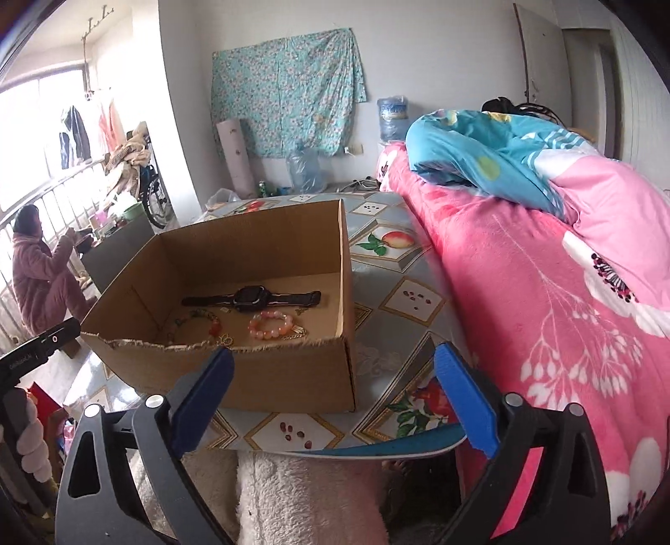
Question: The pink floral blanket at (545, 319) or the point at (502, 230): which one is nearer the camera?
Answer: pink floral blanket at (545, 319)

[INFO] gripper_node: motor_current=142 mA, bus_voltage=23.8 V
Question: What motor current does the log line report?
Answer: The log line reports a motor current of 142 mA.

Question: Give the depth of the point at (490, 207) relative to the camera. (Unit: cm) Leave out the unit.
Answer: 40.9

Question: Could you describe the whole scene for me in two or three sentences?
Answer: A gripper with two blue-padded jaws is held in front of an open cardboard box containing a watch and beaded bracelets, on a table with a fruit-patterned cover. To the right is a bed with bright pink floral bedding and a blue and pink quilt. On the left, a person in pinkish clothes sits by a bright railing, with clothes hanging nearby.

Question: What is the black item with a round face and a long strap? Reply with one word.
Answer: Watch

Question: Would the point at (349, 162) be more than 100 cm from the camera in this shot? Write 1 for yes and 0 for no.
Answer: 1

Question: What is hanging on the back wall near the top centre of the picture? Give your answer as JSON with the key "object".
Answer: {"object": "curtain"}

